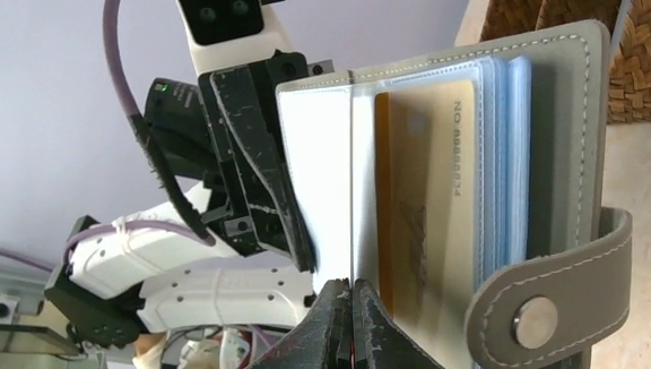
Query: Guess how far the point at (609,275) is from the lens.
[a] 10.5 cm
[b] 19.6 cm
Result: [a] 10.5 cm
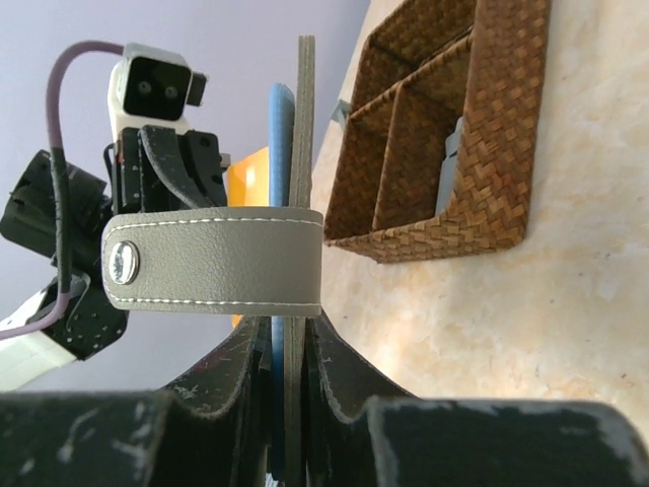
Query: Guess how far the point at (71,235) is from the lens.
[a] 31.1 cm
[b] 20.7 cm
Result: [a] 31.1 cm
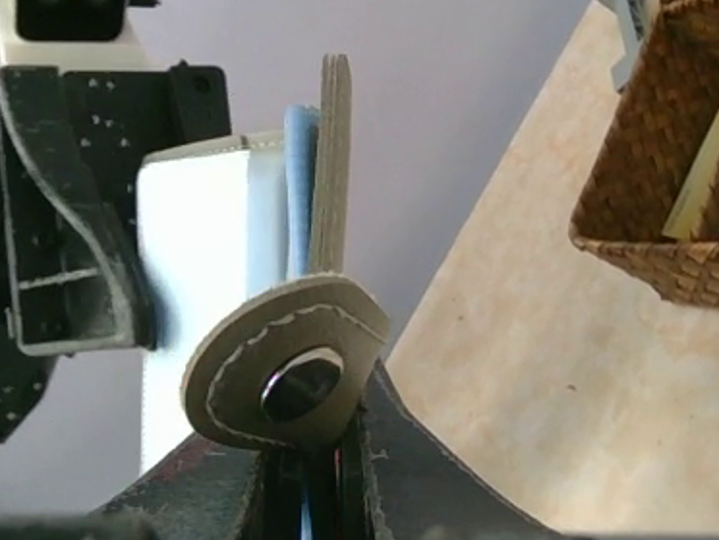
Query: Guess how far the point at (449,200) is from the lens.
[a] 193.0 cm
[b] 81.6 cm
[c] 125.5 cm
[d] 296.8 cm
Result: [b] 81.6 cm
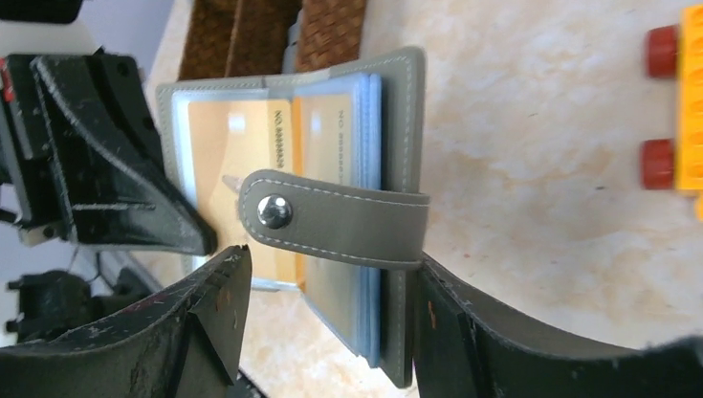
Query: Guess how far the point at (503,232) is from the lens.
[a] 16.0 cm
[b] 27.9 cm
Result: [b] 27.9 cm
